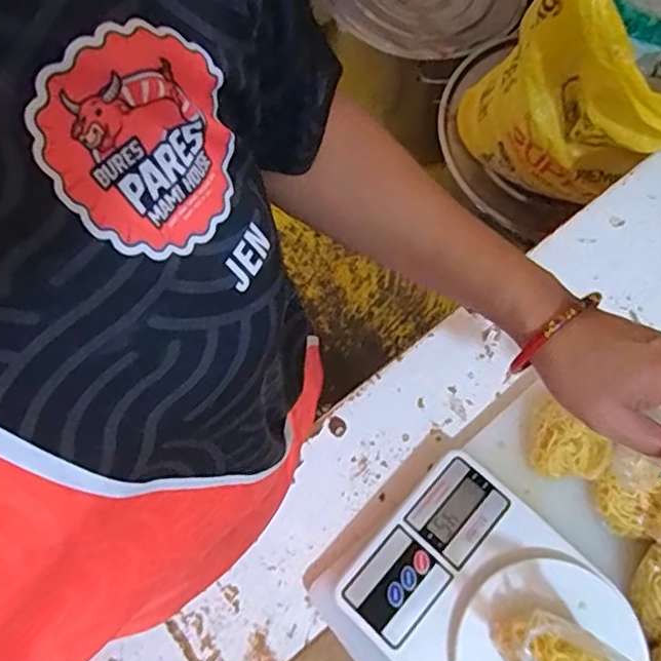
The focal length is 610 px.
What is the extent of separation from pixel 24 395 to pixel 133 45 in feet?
0.355

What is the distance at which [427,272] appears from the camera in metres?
0.379

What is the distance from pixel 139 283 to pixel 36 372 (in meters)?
0.040

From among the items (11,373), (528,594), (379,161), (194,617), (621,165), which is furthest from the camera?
(621,165)

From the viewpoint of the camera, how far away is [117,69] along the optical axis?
0.549 ft

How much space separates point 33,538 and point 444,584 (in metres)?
0.344

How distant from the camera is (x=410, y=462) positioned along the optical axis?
545mm

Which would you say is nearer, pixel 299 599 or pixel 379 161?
pixel 379 161

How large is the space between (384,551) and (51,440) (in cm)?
34.3

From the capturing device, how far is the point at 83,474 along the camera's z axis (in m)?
0.217

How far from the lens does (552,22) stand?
63.0cm

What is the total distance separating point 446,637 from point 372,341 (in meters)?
0.952

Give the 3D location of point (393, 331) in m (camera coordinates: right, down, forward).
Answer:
(0.144, -0.001, 1.387)

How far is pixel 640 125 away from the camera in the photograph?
2.024 feet

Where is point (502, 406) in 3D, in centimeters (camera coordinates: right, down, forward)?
(15.2, 6.6, 54.2)

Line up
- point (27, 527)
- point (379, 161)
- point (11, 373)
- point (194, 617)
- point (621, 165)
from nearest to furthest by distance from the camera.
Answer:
point (11, 373) < point (27, 527) < point (379, 161) < point (194, 617) < point (621, 165)

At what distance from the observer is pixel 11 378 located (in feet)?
0.601

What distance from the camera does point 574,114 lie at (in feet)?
2.347

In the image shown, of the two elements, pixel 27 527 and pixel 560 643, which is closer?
pixel 27 527

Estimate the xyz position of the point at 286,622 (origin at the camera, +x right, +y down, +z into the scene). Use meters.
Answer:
(-0.034, 0.233, 0.507)

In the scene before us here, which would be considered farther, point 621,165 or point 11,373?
point 621,165

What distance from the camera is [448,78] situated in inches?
44.00

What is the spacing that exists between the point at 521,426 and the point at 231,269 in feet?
1.266
